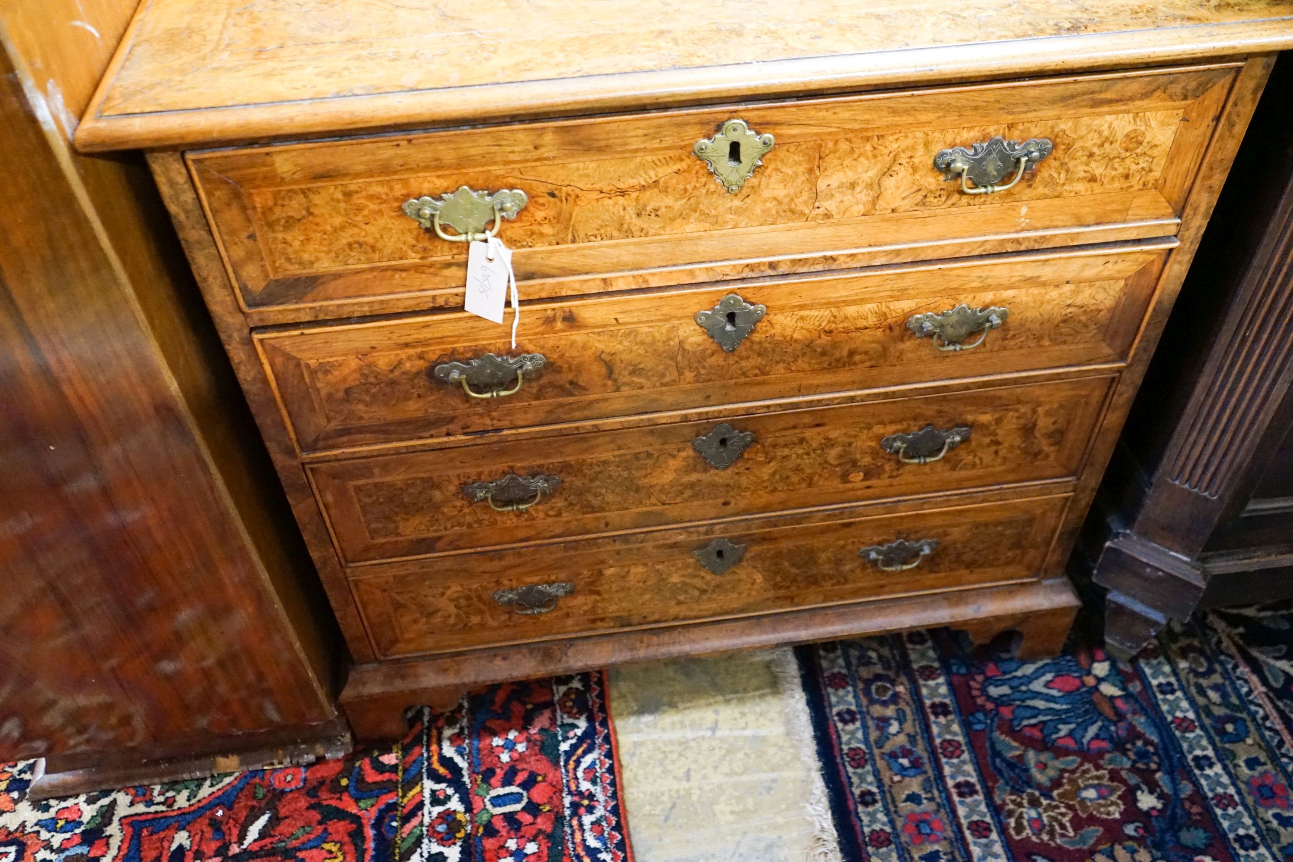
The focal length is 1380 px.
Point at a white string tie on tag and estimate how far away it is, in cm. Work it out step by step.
Pixel: (511, 278)
Opposite edges: (495, 237), (515, 349)
Size in pixels = √((515 - 495)² + (349 - 237)²) = 114 px
Actual size ≈ 9.2 cm
Depth = focal length · actual size / size in pixels = 1380 · 9.2 / 114 = 111.4 cm
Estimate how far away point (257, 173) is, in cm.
104.9
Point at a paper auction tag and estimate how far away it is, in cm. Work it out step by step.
Pixel: (488, 279)
Opposite edges: (486, 320), (491, 239)
Size in pixels = √((491 - 486)² + (320 - 239)²) = 81 px
Actual size ≈ 6.5 cm
Depth = focal length · actual size / size in pixels = 1380 · 6.5 / 81 = 110.7 cm
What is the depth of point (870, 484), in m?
1.359
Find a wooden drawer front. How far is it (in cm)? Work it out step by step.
Pixel: (684, 204)
Opposite edges: (219, 235), (1204, 142)
Size in pixels = √((1204 - 219)² + (235 - 142)²) = 989 px
Actual size ≈ 78.9 cm
Depth = focal length · actual size / size in pixels = 1380 · 78.9 / 989 = 110.1 cm
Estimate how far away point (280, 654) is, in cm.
134.9
